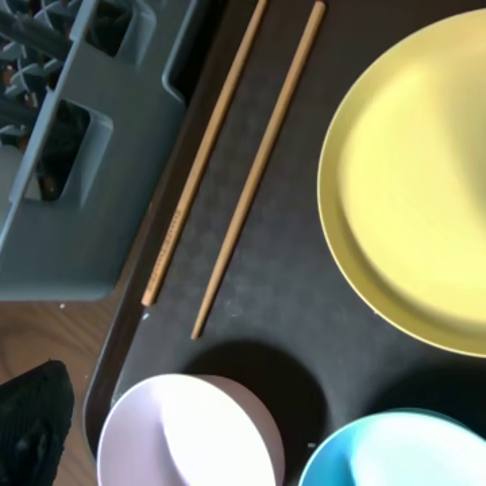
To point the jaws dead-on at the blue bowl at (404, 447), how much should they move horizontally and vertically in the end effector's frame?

7.0 centimetres to the right, then 14.1 centimetres down.

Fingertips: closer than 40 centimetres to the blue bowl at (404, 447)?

Yes.

